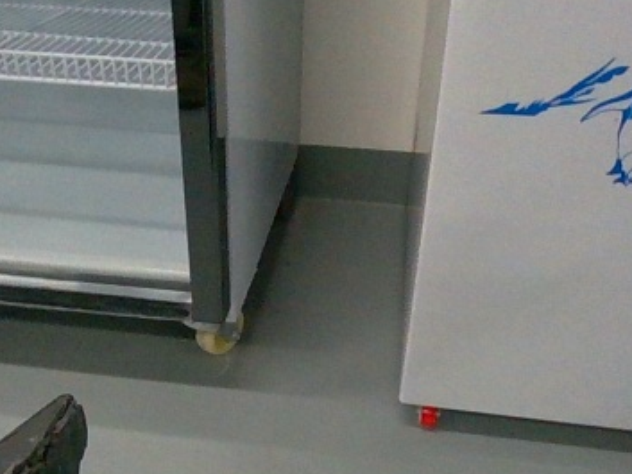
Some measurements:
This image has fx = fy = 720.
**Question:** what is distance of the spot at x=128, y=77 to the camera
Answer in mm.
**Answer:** 751mm

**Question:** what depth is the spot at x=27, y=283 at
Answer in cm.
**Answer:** 82.6cm

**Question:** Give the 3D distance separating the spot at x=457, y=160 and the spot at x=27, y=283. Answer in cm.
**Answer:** 51.5cm

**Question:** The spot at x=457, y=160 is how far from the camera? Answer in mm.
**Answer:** 625mm

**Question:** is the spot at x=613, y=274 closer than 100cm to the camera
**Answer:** yep

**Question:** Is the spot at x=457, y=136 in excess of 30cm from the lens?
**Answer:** yep

